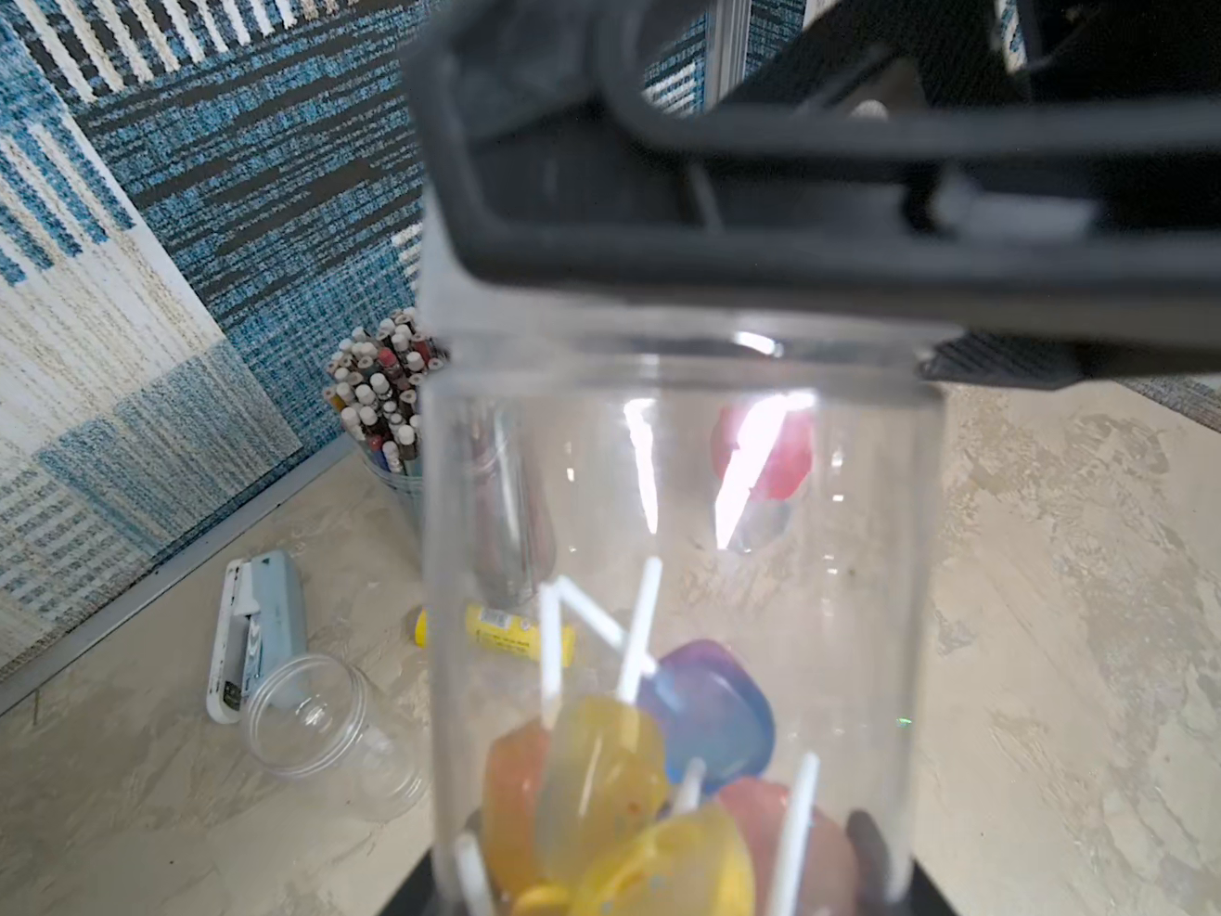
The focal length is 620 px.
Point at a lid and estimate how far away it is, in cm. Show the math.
Position in the image: (305, 707)
Edges: (266, 676), (344, 753)
Apparent size = sqrt((344 - 266)**2 + (753 - 676)**2) = 110 px
True size ~ 5.1 cm
Distance = focal length * true size / apparent size = 620 * 5.1 / 110 = 28.7 cm
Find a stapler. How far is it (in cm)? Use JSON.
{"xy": [262, 634], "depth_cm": 39.4}
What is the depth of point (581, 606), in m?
0.060
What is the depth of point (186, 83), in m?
0.356
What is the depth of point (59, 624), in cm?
42.8
